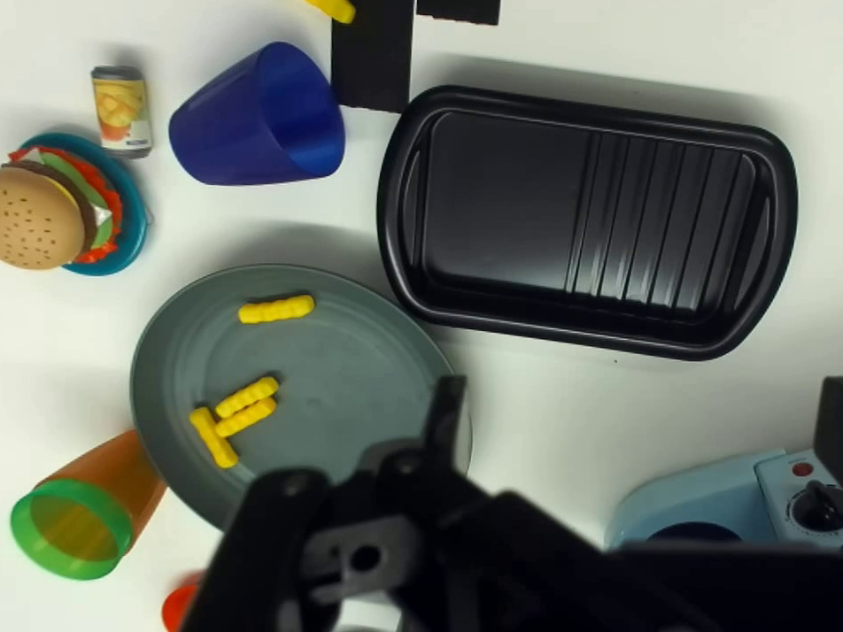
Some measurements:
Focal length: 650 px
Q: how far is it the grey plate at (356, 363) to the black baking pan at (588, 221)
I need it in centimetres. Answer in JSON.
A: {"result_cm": 19.9}
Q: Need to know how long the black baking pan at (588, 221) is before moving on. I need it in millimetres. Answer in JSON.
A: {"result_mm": 257}
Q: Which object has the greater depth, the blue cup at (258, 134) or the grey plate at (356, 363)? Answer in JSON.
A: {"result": "grey plate"}
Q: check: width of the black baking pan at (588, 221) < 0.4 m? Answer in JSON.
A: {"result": true}
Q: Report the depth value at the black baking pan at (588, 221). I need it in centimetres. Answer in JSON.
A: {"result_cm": 42.3}
